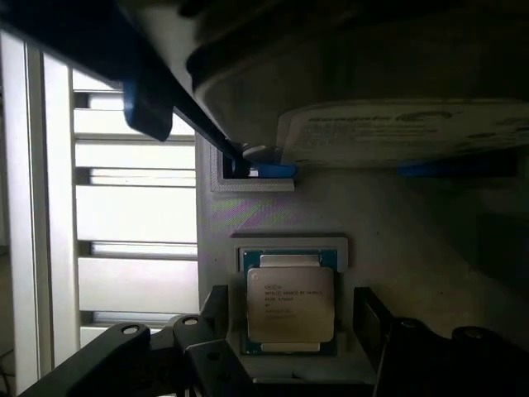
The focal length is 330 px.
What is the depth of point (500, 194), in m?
0.16
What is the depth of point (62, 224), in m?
0.18
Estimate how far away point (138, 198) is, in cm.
17.4
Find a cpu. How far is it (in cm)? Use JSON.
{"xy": [291, 305], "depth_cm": 15.6}
